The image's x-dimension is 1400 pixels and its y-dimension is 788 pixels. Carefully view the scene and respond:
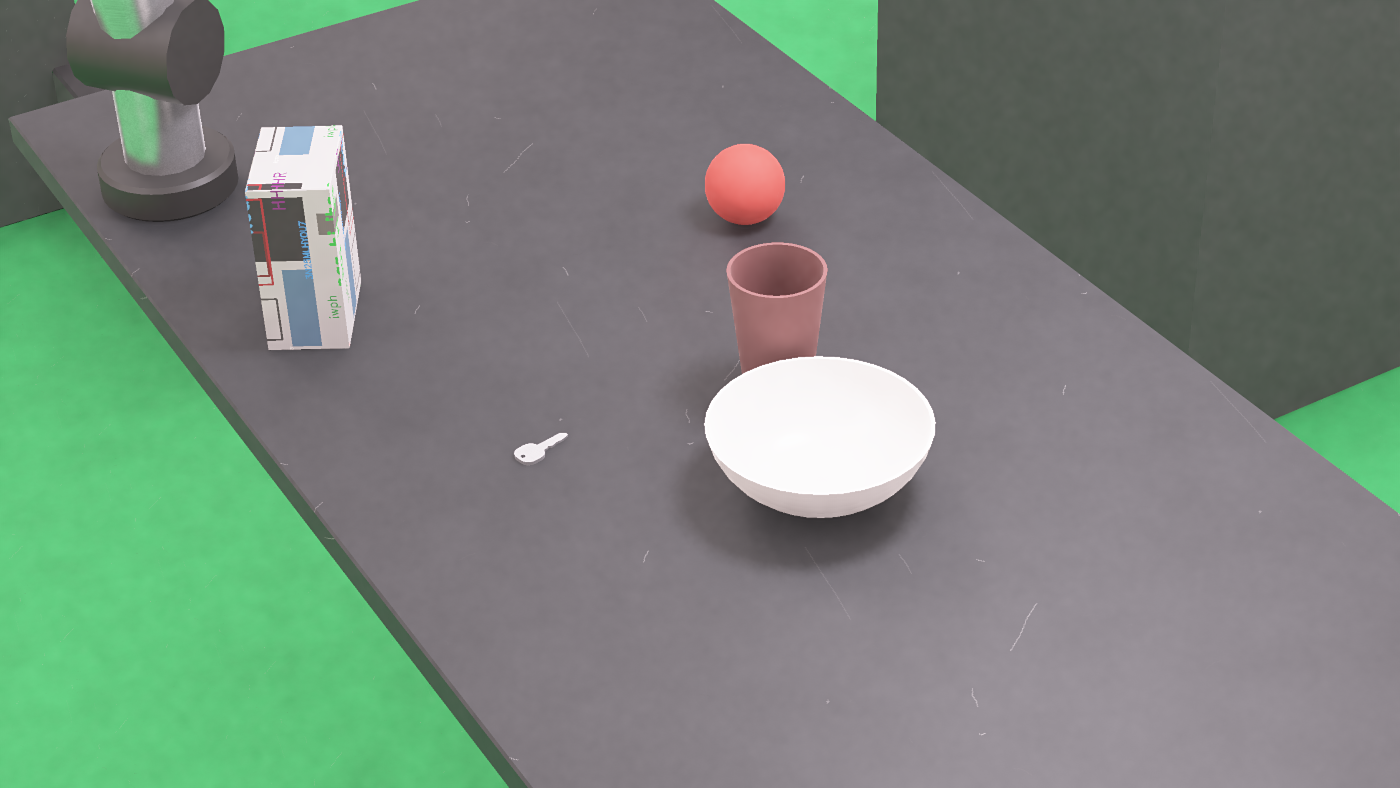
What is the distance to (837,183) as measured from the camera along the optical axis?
2.33 m

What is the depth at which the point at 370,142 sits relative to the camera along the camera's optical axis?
241.3cm

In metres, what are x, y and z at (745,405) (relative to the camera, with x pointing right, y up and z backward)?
(0.035, -0.009, -2.004)

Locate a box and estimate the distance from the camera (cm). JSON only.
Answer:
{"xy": [304, 237], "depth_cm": 207.6}

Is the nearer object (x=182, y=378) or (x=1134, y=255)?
(x=1134, y=255)

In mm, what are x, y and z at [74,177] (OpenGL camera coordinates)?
(-576, 199, -2375)

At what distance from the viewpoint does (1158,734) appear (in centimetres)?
174.9

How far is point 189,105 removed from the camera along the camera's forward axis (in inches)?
90.09

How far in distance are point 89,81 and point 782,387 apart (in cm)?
70.4

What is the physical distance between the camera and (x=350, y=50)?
255.9 centimetres

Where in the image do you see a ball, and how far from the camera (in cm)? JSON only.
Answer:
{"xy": [744, 184], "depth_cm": 223.3}

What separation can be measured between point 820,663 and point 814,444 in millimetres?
248

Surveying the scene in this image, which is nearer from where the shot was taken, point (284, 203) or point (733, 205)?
point (284, 203)

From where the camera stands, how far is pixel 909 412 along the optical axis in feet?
6.51

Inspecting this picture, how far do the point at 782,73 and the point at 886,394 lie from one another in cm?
59.0

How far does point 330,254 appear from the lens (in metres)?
2.09

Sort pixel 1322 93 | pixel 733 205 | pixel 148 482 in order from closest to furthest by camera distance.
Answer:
pixel 733 205, pixel 1322 93, pixel 148 482

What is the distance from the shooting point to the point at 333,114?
2.46m

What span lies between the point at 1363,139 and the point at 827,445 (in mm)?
1283
